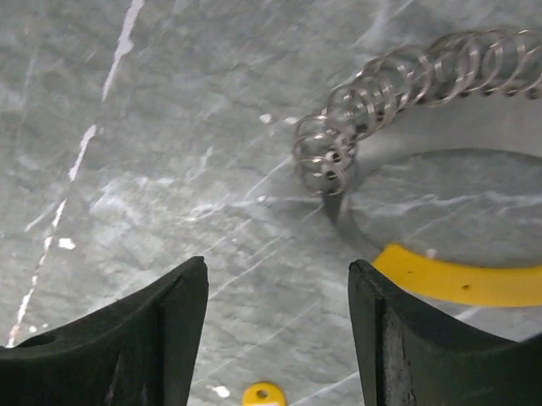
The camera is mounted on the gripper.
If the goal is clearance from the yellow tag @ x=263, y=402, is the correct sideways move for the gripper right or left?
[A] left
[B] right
B

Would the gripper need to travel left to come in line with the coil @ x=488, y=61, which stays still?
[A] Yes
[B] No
B

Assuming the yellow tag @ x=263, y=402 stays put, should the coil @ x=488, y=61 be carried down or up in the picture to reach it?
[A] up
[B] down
B

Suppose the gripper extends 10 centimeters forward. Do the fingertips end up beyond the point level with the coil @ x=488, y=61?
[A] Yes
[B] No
A

